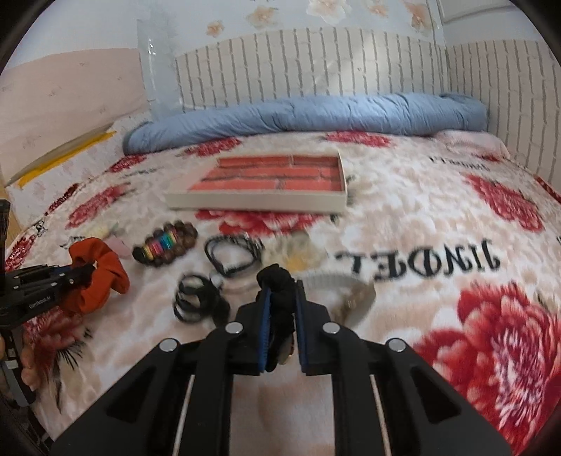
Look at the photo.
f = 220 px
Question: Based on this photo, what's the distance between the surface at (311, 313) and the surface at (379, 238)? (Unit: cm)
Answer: about 21.6 cm

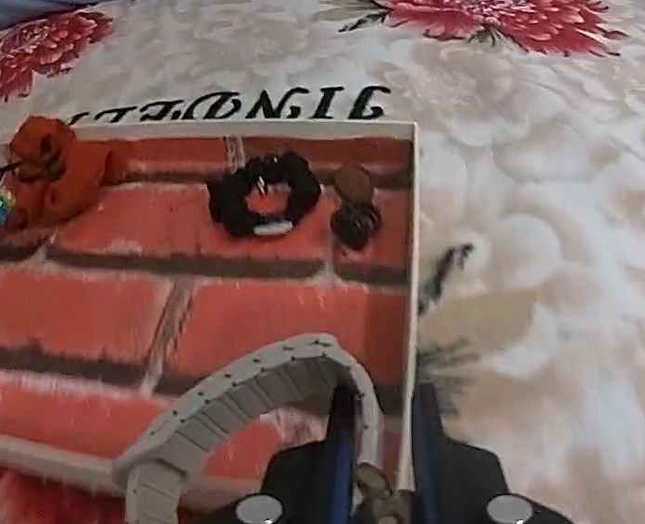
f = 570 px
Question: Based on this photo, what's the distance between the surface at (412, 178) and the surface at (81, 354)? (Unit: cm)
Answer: about 20.4 cm

